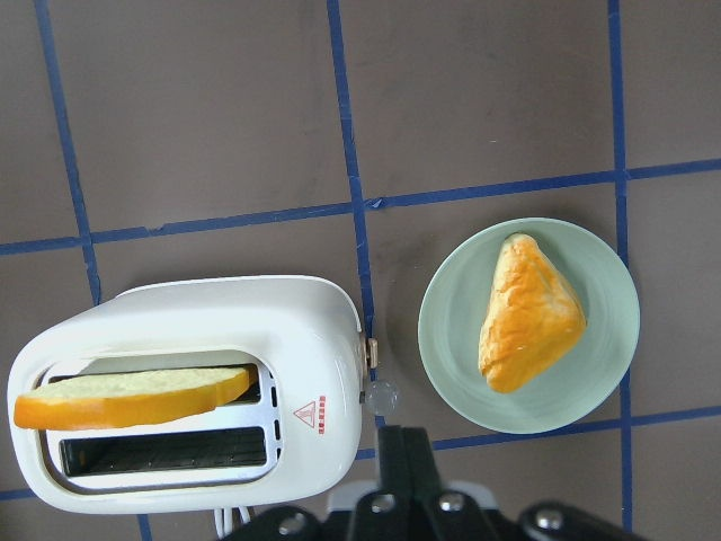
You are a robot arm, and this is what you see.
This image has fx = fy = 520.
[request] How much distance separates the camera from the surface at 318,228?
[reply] 0.469 meters.
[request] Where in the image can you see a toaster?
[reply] 190,338
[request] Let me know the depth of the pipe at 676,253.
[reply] Not found.
